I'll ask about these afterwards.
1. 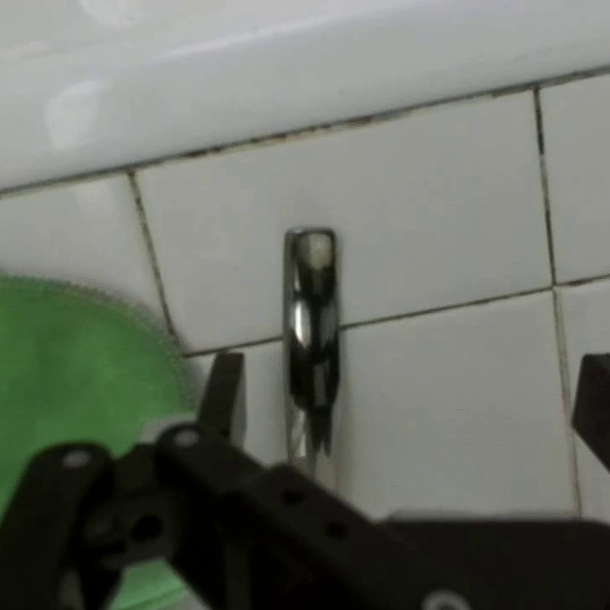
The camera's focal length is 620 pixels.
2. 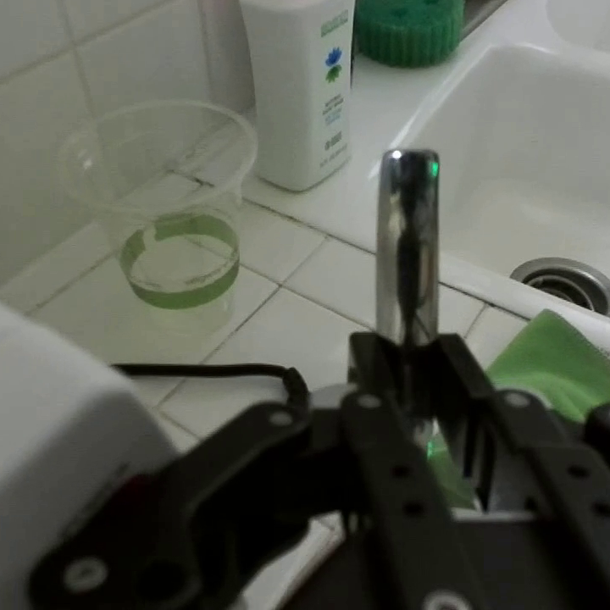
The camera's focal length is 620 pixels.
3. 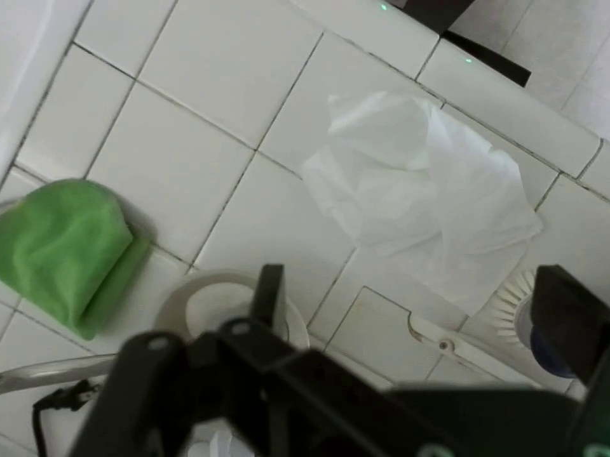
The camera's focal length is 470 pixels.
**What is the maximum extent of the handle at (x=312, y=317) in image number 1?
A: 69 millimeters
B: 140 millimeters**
A

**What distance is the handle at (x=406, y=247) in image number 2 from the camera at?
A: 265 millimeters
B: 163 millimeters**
B

